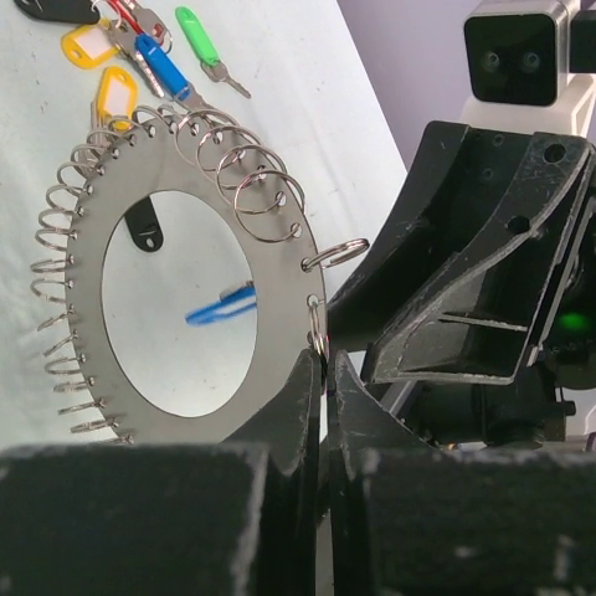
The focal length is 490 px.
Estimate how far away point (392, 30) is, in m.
0.674
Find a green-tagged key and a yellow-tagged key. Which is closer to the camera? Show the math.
Green-tagged key: at (214, 67), depth ~ 39.0 cm
Yellow-tagged key: at (86, 46), depth ~ 29.7 cm
Comparison: 29.7 < 39.0
Closer to the camera: yellow-tagged key
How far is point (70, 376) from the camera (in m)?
0.246
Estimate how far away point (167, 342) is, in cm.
29.7
